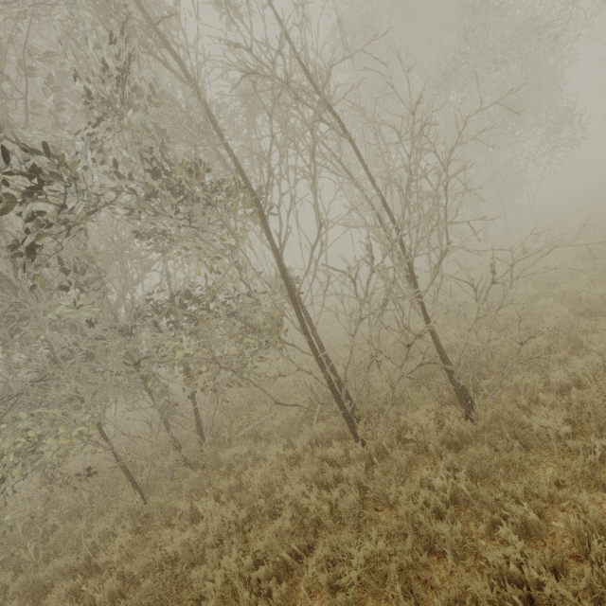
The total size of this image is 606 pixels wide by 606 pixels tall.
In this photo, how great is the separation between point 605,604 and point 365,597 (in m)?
2.09

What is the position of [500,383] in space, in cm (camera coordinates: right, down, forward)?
(299, 121, 458)

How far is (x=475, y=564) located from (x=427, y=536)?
0.48 m

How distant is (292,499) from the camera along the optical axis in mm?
4551

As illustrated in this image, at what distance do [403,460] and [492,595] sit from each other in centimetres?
175

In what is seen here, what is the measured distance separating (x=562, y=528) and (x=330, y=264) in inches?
1376

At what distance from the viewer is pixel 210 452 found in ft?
22.5

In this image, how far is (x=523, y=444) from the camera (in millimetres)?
4195

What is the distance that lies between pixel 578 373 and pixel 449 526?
11.1 feet

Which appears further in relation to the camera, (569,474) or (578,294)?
(578,294)

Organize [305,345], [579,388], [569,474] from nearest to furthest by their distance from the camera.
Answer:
[569,474], [579,388], [305,345]

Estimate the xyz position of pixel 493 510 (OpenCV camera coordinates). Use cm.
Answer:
(217, 236, 344)

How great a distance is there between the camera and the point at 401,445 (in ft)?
15.8

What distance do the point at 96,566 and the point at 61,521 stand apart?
80.0 inches

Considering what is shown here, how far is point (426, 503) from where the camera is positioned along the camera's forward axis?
3805 mm

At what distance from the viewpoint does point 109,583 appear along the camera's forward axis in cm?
469

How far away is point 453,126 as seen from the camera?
13.6 m

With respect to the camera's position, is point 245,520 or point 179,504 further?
point 179,504

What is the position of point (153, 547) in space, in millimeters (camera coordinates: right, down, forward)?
(-2434, 3995, 4945)

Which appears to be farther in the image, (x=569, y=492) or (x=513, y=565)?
(x=569, y=492)

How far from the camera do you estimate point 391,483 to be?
422 cm

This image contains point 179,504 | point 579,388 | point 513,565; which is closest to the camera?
point 513,565

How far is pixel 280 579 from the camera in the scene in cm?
381
